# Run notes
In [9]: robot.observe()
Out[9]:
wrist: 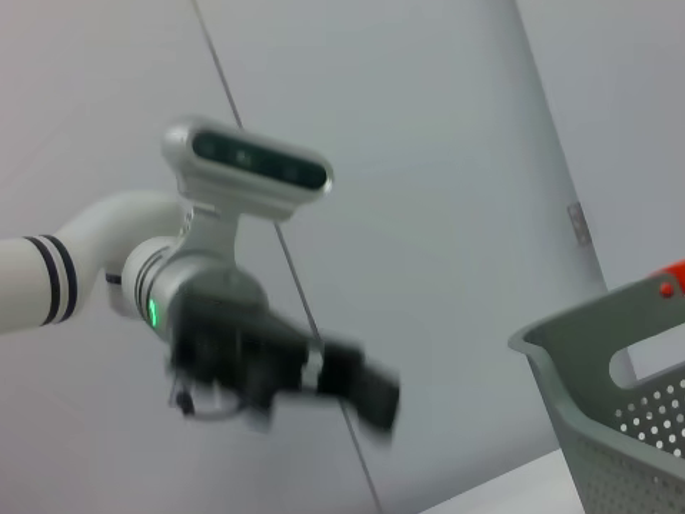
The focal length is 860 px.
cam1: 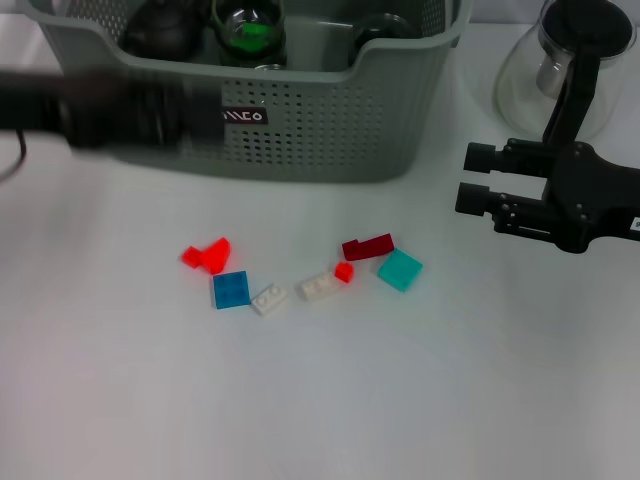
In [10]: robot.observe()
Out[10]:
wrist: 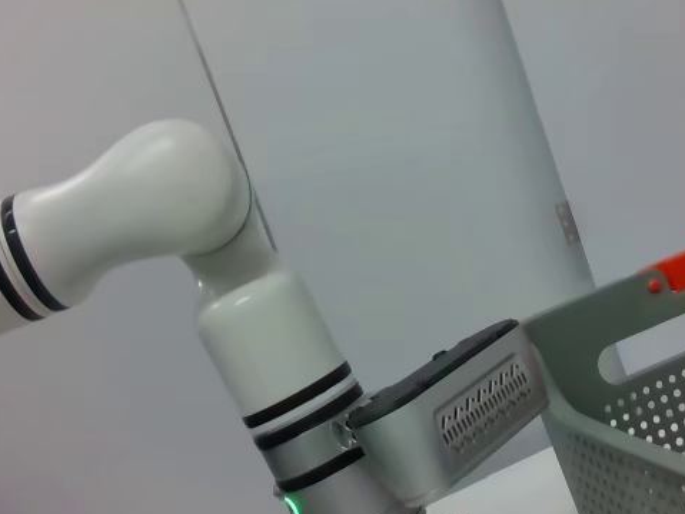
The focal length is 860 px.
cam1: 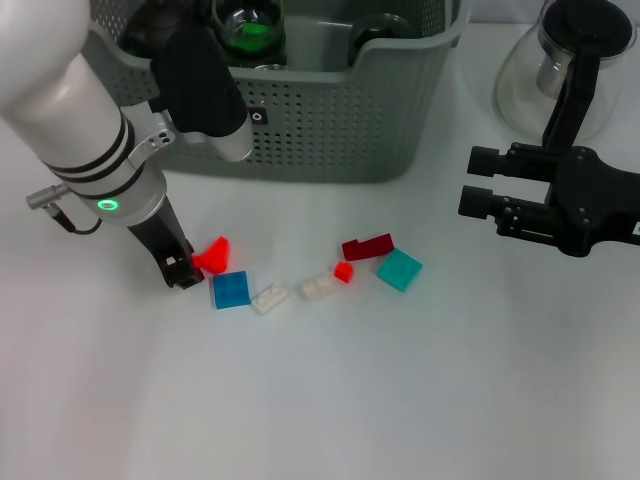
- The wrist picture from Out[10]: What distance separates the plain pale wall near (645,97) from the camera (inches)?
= 31.8
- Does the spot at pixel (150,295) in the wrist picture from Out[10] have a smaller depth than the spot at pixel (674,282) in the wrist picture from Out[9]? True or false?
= False.
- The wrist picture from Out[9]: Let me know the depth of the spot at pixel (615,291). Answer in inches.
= 22.6
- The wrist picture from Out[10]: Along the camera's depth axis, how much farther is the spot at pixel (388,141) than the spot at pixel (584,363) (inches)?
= 11.1
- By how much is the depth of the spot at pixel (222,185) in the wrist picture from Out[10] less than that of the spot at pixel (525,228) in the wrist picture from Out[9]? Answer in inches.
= 18.4
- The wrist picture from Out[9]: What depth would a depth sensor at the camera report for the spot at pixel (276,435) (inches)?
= 32.8
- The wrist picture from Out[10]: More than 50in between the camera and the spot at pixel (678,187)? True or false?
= False.
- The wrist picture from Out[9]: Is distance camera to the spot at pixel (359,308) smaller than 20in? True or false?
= False.
